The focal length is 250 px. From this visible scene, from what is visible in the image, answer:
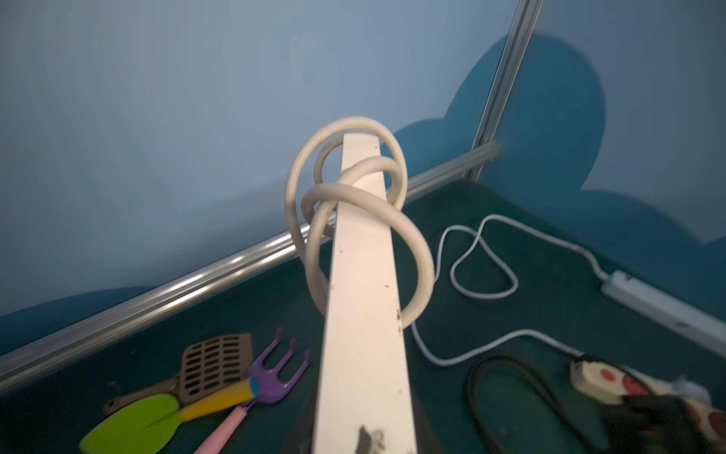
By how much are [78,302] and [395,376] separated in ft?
1.501

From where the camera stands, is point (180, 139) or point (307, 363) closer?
point (180, 139)

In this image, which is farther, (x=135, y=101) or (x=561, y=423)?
(x=561, y=423)

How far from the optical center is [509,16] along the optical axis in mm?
503

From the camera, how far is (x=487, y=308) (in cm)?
45.5

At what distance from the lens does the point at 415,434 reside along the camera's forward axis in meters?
0.065

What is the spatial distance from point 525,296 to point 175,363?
0.596 metres

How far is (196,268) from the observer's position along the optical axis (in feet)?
1.341

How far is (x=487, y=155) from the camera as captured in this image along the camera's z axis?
0.664m

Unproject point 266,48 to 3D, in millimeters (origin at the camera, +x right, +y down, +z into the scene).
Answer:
(-110, -221, 303)

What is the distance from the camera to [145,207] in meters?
0.321

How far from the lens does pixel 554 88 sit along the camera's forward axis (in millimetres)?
535

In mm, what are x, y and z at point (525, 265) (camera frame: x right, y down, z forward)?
(348, 36, 528)

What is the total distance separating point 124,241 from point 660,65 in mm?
849

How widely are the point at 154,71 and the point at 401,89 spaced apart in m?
0.357

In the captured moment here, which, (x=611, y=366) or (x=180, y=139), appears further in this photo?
(x=611, y=366)

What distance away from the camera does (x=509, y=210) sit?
64.5cm
